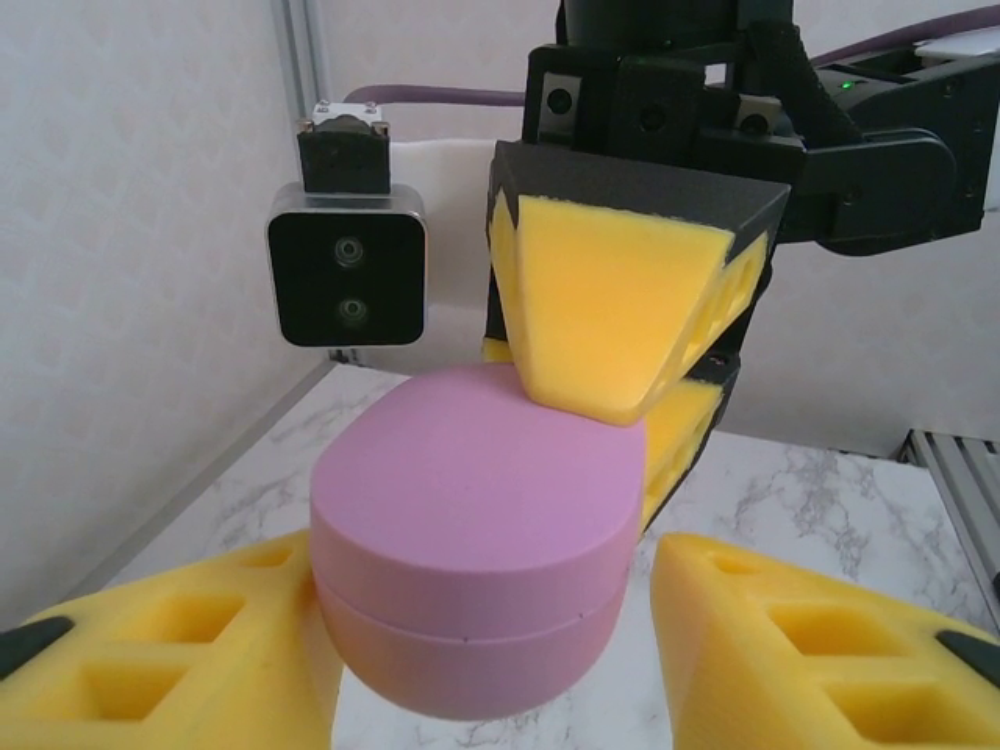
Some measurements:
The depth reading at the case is 7 cm.
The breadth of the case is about 4 cm.
